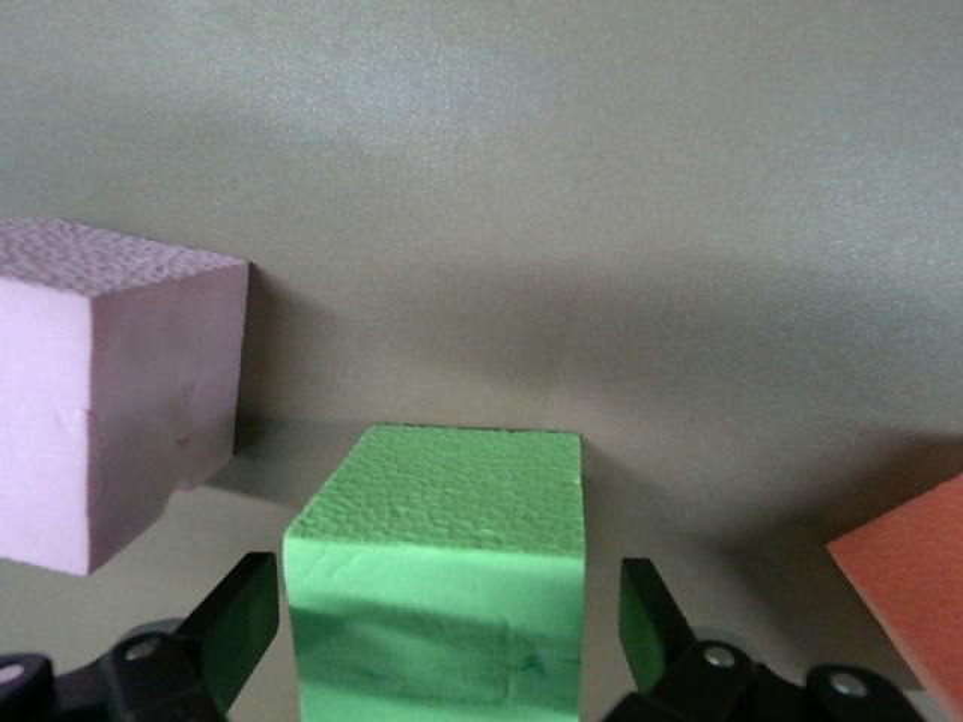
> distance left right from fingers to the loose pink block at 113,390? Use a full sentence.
The lateral shift required before the jaws line up with the loose pink block at 113,390 is 6.5 cm left.
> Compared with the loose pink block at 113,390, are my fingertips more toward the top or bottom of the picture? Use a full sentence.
The fingertips are nearer the bottom of the picture than the loose pink block at 113,390.
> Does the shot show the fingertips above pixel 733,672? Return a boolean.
True.
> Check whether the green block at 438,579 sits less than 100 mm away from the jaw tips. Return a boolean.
true
